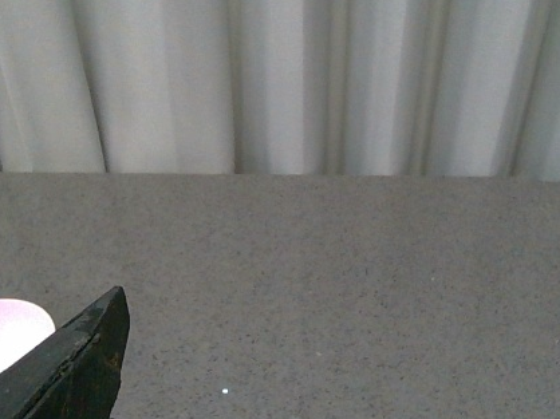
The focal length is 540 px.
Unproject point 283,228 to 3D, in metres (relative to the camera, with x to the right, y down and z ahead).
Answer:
(0.004, 0.021, 0.612)

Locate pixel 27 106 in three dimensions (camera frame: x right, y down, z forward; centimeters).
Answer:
(-31.2, -12.8, 65.8)

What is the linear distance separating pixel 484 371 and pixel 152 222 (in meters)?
0.38

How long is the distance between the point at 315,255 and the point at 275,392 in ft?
0.58

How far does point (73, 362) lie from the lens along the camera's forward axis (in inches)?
3.13

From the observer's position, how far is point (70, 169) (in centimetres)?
72.3

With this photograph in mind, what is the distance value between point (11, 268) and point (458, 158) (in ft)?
1.86

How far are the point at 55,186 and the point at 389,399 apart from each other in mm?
497

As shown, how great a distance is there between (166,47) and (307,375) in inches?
15.69

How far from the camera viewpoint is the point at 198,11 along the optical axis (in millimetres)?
599

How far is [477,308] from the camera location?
1.641ft

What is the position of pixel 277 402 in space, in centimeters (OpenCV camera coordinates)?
(-0.1, 14.8, 41.9)

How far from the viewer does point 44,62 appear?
623mm

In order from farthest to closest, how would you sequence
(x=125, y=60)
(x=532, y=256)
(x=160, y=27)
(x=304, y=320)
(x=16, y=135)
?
1. (x=16, y=135)
2. (x=125, y=60)
3. (x=160, y=27)
4. (x=532, y=256)
5. (x=304, y=320)

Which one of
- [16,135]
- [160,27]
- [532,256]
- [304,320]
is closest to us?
[304,320]

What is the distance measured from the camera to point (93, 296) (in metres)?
0.52

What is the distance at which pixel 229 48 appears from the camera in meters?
0.65

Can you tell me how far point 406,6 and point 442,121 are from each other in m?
0.18

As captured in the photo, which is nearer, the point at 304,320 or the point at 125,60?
the point at 304,320

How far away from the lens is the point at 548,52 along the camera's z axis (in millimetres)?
668

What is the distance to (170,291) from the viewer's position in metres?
0.53

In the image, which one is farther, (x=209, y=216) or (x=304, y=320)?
(x=209, y=216)

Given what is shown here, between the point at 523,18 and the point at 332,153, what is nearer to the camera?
the point at 523,18
